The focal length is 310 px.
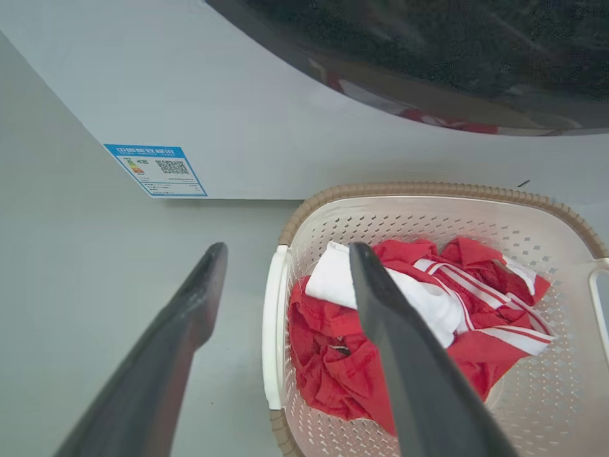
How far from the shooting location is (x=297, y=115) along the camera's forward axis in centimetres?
24.6

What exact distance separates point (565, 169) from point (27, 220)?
0.664m

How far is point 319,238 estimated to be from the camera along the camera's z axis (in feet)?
0.999

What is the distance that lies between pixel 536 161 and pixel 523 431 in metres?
0.262

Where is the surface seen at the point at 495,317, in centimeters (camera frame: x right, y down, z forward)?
(18.7, 8.7, 30.5)

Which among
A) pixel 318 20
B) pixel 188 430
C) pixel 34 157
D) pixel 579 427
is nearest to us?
pixel 318 20

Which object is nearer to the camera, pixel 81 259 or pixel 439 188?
pixel 439 188

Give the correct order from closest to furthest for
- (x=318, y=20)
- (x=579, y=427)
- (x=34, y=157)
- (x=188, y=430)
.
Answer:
(x=318, y=20)
(x=579, y=427)
(x=188, y=430)
(x=34, y=157)

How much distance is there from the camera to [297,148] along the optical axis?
28.5 cm

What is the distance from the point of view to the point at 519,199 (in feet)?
0.894

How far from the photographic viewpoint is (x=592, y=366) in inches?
10.17

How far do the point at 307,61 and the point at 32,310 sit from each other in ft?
1.419

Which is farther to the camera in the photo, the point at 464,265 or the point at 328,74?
the point at 464,265

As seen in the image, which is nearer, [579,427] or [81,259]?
[579,427]

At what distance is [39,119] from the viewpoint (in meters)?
0.450

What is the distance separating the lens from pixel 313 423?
0.895ft

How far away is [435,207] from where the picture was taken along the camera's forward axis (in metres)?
0.296

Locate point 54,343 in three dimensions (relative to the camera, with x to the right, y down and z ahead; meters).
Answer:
(-0.301, 0.139, 0.341)

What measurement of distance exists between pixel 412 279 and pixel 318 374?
12.8 centimetres

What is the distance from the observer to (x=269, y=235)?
0.421 meters

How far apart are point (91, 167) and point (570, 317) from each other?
1.967 ft

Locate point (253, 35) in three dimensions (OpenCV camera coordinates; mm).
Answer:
(-25, -94, 151)

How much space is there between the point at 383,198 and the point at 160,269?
0.955 ft
